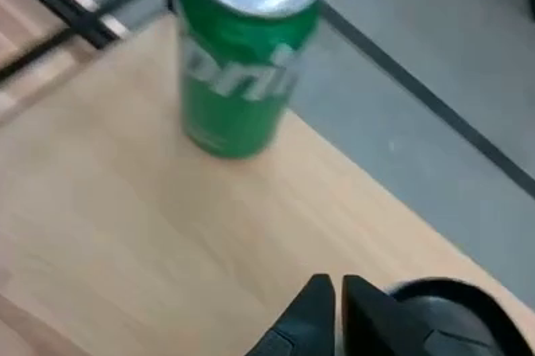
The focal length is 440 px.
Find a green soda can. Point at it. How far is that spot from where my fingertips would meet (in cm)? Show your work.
Where the fingertips would meet: at (348, 298), depth ≈ 10.9 cm
Green soda can: at (246, 24), depth ≈ 18.4 cm
Ahead = object depth - fingertip depth = 18.4 - 10.9 = 7.5 cm
Right of the fingertips ≈ -3.5 cm
Down from the fingertips ≈ -10.2 cm
Distance = √(ahead² + right² + down²) = √(7.5² + (-3.5)² + (-10.2)²) = 13.1 cm
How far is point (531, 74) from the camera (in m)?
1.86
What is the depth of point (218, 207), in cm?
27.8
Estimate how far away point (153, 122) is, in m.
0.28
